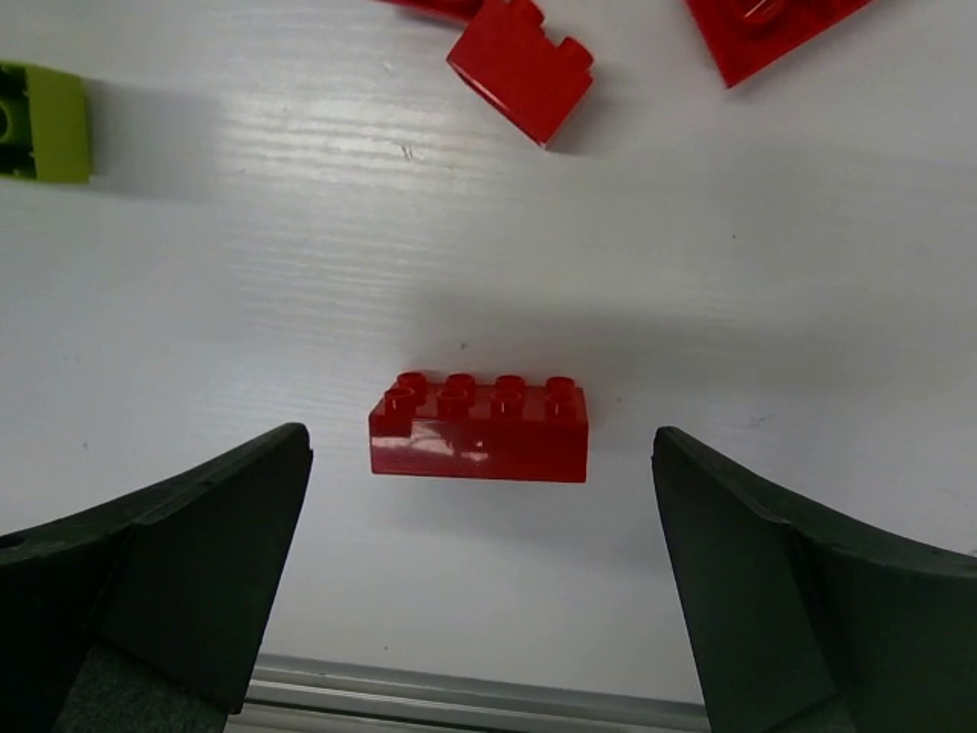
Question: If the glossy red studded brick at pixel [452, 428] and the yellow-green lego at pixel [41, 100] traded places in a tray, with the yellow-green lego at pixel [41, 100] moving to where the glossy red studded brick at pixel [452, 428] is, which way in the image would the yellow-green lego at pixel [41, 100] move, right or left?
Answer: Right.

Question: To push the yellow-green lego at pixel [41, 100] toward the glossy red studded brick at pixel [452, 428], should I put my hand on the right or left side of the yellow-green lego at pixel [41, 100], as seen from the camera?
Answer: Left.

